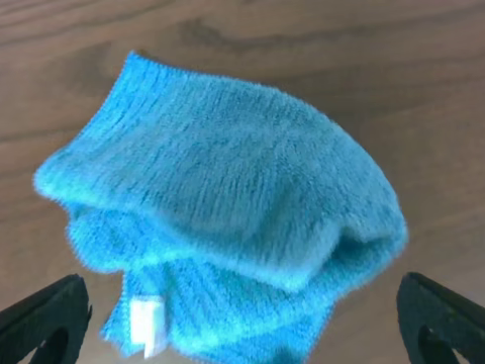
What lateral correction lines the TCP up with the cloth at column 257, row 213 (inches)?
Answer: 0.3 inches right
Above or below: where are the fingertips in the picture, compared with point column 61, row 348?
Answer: above
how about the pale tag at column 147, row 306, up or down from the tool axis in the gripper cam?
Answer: down
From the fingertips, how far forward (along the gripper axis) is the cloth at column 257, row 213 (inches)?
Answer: 2.2 inches
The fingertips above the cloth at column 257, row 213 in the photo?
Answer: no
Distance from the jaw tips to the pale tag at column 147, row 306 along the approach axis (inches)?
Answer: 1.9 inches
